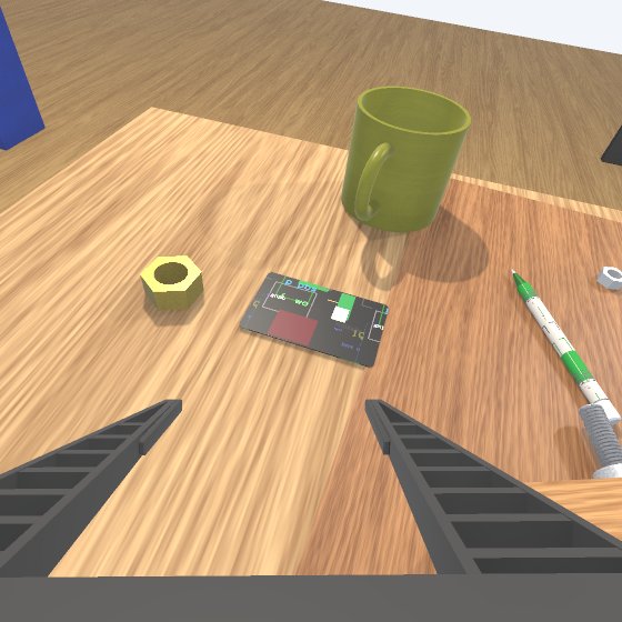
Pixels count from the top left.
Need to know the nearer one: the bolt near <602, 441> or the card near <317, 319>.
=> the bolt
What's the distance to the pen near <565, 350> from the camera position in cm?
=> 26.0 cm
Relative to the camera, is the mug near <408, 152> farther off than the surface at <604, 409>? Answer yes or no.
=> yes
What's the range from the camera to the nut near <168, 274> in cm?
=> 27.6 cm
